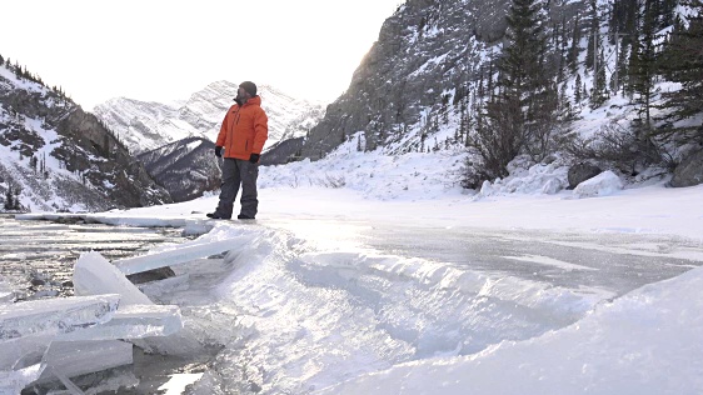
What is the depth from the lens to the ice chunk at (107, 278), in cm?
178.5
